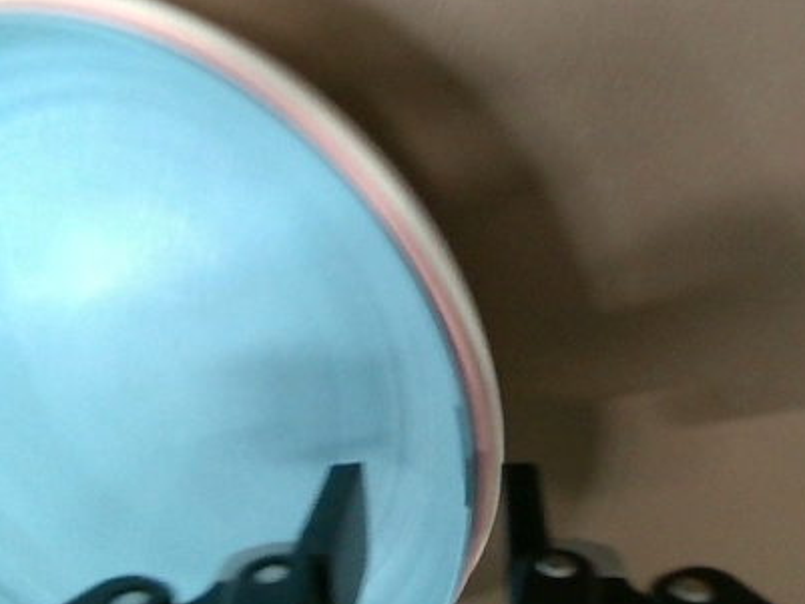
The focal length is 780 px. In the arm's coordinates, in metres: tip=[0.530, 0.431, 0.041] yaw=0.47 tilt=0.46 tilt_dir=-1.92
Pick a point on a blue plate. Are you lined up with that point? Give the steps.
Blue plate: pixel (129, 312)
Going straight down, the gripper lands at: (450, 472)
Offset right in the picture: about -0.081 m
Offset up in the picture: about 0.026 m
Picture right, in the arm's axes = (cos(yaw), sin(yaw)) = (cos(0.47), sin(0.47)) = (0.892, 0.453)
Picture up, in the arm's axes = (-sin(yaw), cos(yaw)) = (-0.453, 0.892)
Move = offset right * picture right + offset up * picture up = -0.081 * (0.892, 0.453) + 0.026 * (-0.453, 0.892) = (-0.084, -0.014) m
New position = tip + move = (0.530, 0.431) + (-0.084, -0.014) = (0.446, 0.417) m
Length of the move = sqrt((-0.084)^2 + (-0.014)^2) = 0.085 m
Lined up (within 0.02 m)? 0.085 >= 0.02, so no
